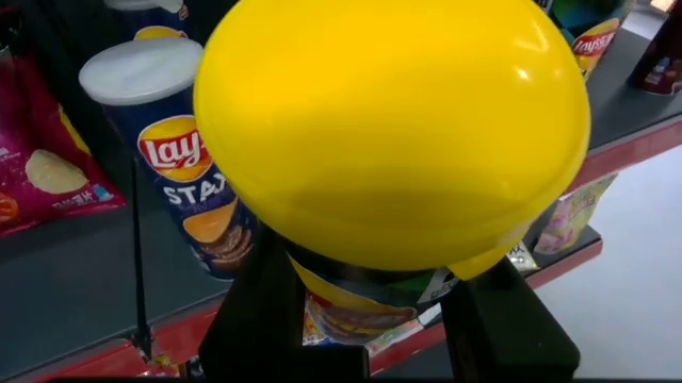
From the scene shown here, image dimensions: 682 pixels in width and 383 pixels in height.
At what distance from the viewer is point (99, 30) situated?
0.39 meters

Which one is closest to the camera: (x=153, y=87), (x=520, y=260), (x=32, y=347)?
(x=153, y=87)

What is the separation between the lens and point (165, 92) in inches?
6.93

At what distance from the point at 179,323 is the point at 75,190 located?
0.653ft

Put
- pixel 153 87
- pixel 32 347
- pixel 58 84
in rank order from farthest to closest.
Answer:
pixel 58 84, pixel 32 347, pixel 153 87

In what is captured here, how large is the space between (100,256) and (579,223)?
0.87m

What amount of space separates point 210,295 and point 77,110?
0.32m

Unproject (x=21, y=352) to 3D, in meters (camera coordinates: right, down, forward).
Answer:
(-0.272, 0.130, 0.292)

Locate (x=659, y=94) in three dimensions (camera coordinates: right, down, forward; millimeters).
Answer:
(452, -150, 497)

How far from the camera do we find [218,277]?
0.32 m

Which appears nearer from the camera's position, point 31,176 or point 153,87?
point 153,87

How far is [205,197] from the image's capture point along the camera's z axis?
0.772ft

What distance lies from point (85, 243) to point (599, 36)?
54.1 cm

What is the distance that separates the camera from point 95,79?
0.18 meters

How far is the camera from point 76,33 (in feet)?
1.27

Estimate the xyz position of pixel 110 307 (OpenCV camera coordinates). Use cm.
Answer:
(-21.3, 10.0, 31.5)

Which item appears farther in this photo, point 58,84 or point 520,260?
point 520,260

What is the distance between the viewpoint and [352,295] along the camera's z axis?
73mm

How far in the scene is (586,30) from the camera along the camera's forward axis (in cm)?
30.0

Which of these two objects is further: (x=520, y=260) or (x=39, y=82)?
(x=520, y=260)

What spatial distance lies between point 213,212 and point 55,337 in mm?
199

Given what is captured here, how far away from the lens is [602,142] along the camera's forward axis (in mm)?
427

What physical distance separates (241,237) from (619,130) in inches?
18.88
